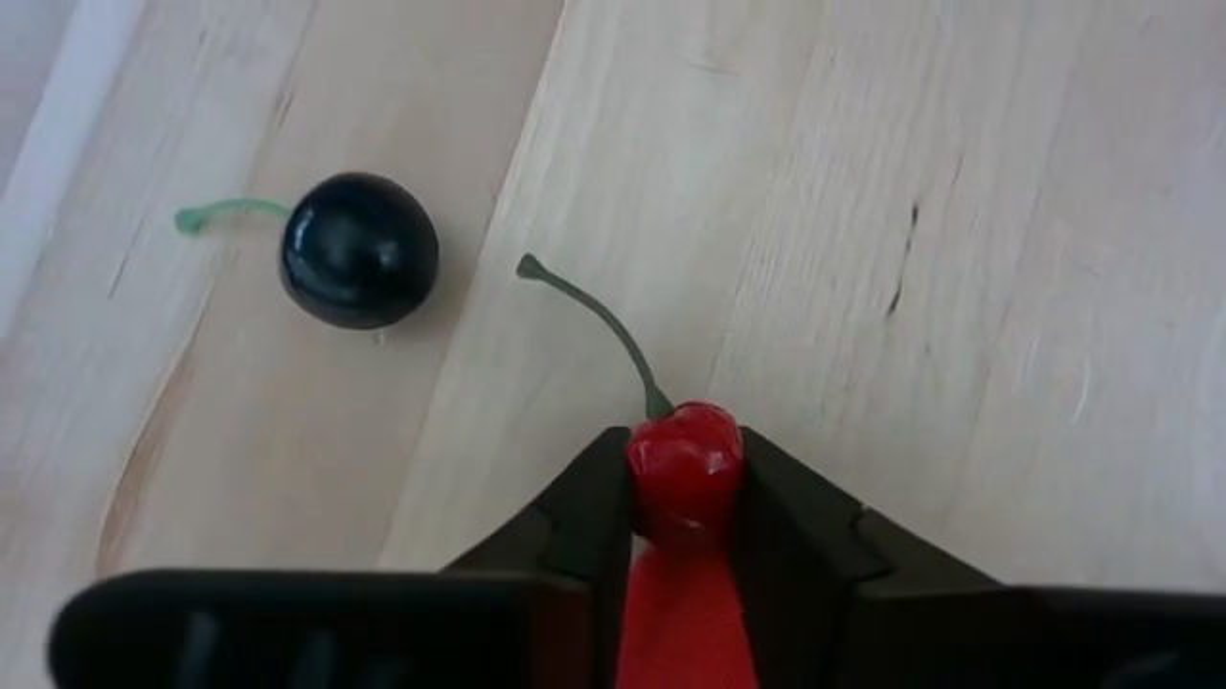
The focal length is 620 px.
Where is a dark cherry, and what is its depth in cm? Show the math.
Position in the image: (359, 242)
Edges: (280, 250), (437, 250)
Size in the image = 437 - 280 = 157 px
Actual size ≈ 2.1 cm
Distance from the camera = focal length · actual size / size in the image = 620 · 2.1 / 157 = 8.3 cm
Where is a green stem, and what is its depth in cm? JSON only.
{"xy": [529, 270], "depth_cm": 10.0}
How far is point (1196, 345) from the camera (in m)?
0.095
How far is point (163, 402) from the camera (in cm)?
10.2
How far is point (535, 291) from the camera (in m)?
0.100
